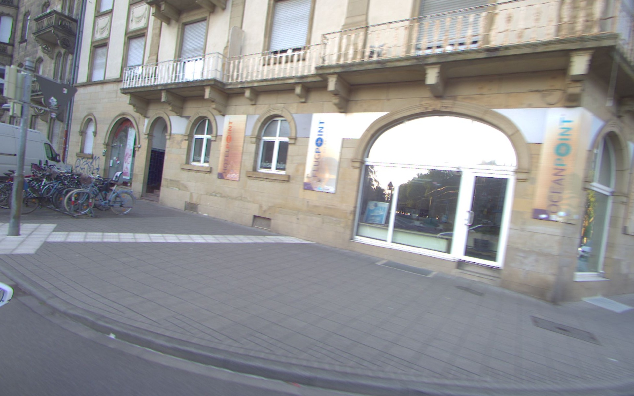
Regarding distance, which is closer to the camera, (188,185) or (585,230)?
(585,230)

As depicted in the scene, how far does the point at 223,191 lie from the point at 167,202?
130 inches

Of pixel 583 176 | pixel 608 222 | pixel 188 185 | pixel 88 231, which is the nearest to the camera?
pixel 583 176

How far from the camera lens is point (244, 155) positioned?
11187 mm

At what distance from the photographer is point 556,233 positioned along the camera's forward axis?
652 cm

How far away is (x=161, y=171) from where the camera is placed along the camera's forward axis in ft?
49.4

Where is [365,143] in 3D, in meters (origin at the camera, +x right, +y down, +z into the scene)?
(1.27, -1.66, 8.81)

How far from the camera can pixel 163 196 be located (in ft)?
44.3

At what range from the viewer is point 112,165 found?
54.3 feet

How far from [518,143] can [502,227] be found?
177 centimetres

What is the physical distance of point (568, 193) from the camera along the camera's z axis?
644 cm

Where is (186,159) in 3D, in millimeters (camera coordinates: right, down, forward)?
(-5218, -1810, 12912)

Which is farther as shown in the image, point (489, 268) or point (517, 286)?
point (489, 268)

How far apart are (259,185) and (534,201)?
7.56 metres

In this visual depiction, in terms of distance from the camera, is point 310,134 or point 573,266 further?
point 310,134

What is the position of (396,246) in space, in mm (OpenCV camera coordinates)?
(2016, 989, 8459)

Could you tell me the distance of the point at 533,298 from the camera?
6547 mm

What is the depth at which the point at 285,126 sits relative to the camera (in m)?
10.6

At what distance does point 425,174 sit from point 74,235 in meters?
11.7

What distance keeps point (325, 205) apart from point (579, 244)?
5927mm

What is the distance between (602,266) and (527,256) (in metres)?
3.48

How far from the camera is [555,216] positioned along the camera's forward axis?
6552 millimetres

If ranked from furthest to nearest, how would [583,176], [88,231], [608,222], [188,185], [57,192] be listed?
1. [188,185]
2. [57,192]
3. [608,222]
4. [88,231]
5. [583,176]
